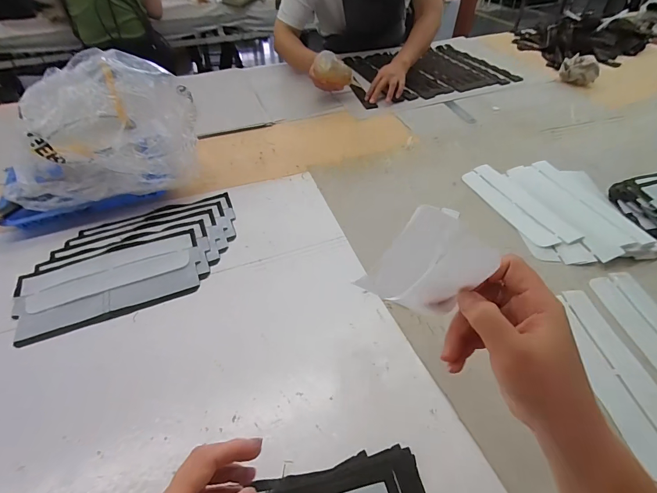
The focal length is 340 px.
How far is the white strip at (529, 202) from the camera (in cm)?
61.2
